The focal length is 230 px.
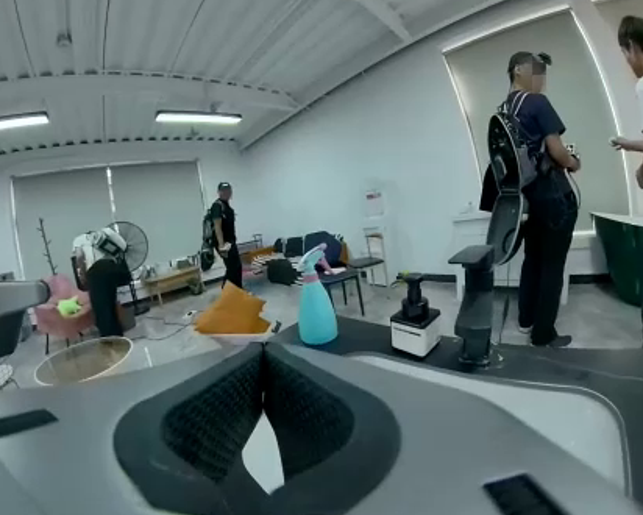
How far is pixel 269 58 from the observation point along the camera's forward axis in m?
2.12

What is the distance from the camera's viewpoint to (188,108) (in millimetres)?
2694

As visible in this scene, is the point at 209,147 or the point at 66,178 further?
the point at 209,147

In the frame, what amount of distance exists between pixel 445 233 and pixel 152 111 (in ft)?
13.64

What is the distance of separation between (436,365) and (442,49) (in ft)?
10.39

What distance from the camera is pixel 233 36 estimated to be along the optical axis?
1602mm

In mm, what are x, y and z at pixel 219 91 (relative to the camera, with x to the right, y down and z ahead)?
(-1196, -2086, 2313)

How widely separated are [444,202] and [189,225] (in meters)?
4.16

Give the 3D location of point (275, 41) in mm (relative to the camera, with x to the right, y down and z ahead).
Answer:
(-355, -2213, 1811)

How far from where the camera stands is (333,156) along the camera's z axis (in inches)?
130.84

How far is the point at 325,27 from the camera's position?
5.968 feet

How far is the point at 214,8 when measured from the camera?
118.2 cm

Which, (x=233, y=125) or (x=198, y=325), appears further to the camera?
(x=233, y=125)

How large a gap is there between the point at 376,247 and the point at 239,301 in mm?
1678

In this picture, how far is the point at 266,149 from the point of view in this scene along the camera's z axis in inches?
164.96

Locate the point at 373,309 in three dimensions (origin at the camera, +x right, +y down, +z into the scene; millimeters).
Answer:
(532, 527, 2437)

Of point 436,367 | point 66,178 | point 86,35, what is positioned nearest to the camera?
point 436,367

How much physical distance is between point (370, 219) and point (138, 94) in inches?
124.00

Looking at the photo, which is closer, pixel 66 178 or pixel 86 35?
pixel 86 35

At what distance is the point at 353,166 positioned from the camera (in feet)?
10.38

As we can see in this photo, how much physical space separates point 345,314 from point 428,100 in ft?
8.24

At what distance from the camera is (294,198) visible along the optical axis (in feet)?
13.29

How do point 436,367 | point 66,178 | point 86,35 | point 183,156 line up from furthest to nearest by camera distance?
1. point 183,156
2. point 66,178
3. point 86,35
4. point 436,367
